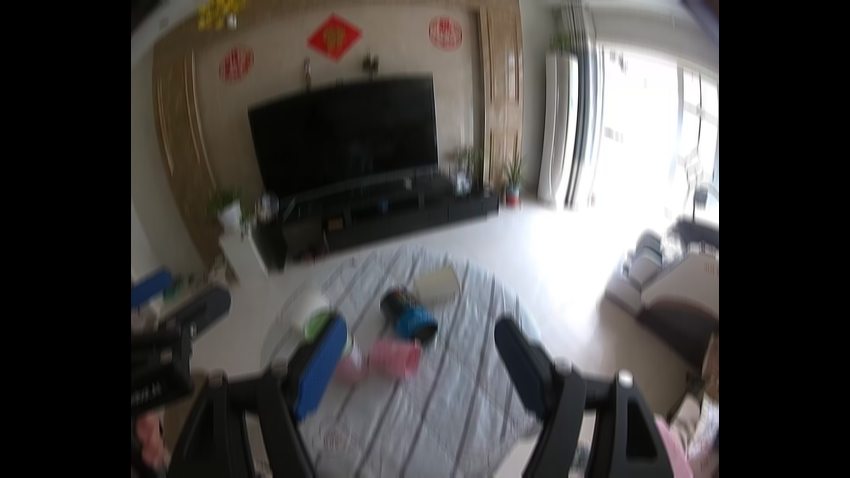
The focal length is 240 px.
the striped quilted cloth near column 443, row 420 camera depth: 29.2 cm
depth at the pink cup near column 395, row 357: 34.0 cm
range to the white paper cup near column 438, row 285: 48.0 cm
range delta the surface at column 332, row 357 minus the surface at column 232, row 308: -128.5 cm
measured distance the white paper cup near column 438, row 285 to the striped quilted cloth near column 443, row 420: 26.2 cm
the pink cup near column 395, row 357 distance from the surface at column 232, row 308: 179.3 cm
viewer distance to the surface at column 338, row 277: 57.7 cm
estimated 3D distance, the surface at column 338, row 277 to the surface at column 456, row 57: 215.6 cm
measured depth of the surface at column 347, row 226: 178.4 cm
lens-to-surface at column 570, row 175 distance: 237.1 cm
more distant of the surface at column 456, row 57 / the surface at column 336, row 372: the surface at column 456, row 57
